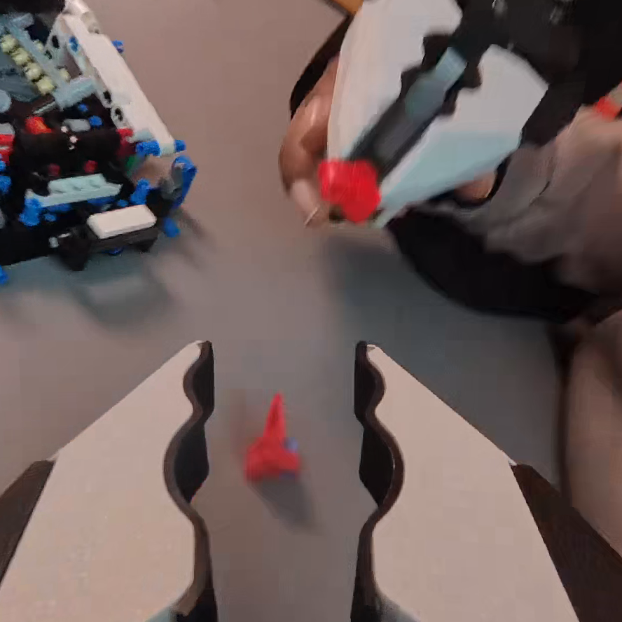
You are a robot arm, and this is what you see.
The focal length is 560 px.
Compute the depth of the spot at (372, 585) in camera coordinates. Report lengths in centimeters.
Roughly 6.9 centimeters
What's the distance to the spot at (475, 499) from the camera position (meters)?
Roughly 0.084 meters
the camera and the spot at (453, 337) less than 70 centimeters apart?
Yes
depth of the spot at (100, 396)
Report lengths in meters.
Roughly 0.184 meters
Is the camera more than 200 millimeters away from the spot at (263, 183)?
Yes
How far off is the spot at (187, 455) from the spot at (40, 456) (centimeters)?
Roughly 8.7 centimeters
